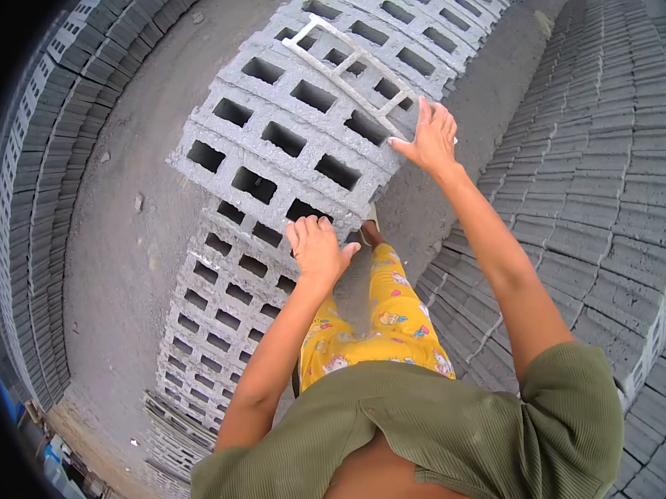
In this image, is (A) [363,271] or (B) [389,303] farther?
(A) [363,271]

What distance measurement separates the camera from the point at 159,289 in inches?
47.14

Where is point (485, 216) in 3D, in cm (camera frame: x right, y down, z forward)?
(20.4, -4.6, 30.0)

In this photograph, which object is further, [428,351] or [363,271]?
[363,271]

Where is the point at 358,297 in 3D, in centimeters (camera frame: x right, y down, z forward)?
(12.1, 23.1, 122.2)

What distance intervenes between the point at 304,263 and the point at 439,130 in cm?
30.1

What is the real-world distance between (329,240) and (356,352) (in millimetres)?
182

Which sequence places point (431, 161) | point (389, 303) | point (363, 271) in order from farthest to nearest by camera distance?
point (363, 271) → point (389, 303) → point (431, 161)

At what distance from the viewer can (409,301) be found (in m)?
0.569

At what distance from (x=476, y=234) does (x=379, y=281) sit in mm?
368

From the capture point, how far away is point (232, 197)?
42.8 centimetres

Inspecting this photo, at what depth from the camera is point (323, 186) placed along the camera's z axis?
437 mm

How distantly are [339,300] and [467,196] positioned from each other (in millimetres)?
969

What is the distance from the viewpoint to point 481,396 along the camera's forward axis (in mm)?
149

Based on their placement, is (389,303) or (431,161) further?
(389,303)

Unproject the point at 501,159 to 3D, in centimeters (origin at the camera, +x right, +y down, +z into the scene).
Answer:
(80.2, -45.2, 99.6)

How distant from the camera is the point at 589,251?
1.262 feet

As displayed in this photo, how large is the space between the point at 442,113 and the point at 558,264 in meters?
0.520

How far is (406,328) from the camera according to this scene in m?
0.500

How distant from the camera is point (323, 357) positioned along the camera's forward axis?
425 millimetres

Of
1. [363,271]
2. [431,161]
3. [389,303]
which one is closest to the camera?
[431,161]

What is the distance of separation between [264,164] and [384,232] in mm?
815

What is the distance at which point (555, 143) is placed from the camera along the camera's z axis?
65.0cm
